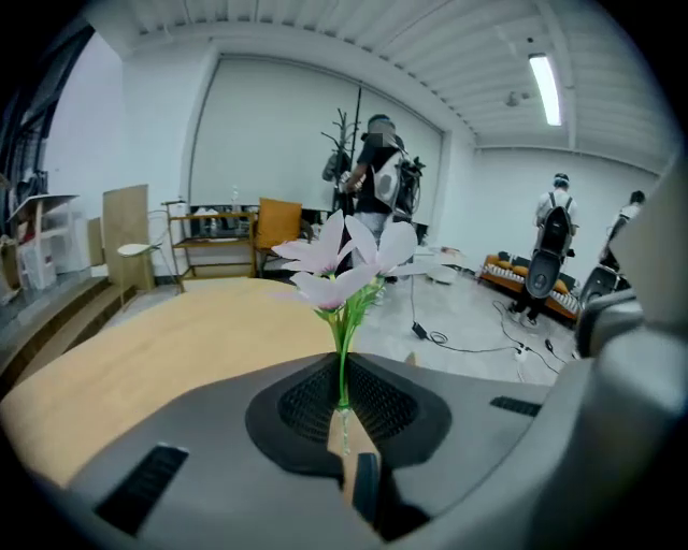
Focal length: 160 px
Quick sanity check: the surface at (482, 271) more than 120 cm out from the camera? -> Yes
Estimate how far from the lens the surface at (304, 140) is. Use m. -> 1.405 m
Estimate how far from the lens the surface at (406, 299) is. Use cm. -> 156.8 cm
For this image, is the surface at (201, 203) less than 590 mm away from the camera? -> No
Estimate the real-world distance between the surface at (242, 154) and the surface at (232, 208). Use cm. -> 73.5 cm
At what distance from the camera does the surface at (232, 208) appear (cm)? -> 102.5 cm
